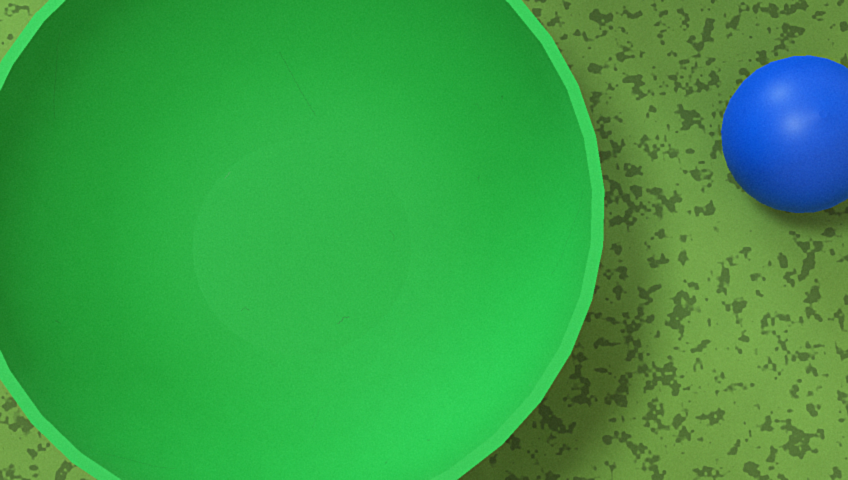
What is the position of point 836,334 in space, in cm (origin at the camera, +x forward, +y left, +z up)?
(39.6, -11.6, -2.7)

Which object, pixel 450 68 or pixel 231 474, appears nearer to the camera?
pixel 231 474

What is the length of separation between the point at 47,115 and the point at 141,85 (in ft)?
0.10

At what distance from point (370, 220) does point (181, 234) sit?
2.10 inches

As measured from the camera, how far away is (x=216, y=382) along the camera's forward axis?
38.5 cm

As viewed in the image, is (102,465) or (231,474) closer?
(102,465)

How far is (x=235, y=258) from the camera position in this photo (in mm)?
396

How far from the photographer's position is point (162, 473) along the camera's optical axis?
347 millimetres

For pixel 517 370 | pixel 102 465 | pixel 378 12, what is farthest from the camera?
pixel 378 12

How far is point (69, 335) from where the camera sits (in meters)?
0.37

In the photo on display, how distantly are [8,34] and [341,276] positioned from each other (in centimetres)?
12.2

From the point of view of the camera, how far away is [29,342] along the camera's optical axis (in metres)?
0.35

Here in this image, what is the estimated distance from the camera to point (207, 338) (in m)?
0.39

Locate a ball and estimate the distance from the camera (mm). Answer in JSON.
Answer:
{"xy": [790, 134], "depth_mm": 364}

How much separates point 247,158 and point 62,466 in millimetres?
100

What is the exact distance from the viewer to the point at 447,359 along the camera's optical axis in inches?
14.96

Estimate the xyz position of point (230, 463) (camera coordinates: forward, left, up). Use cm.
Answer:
(36.3, 5.0, -5.8)

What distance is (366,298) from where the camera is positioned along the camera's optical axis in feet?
1.29
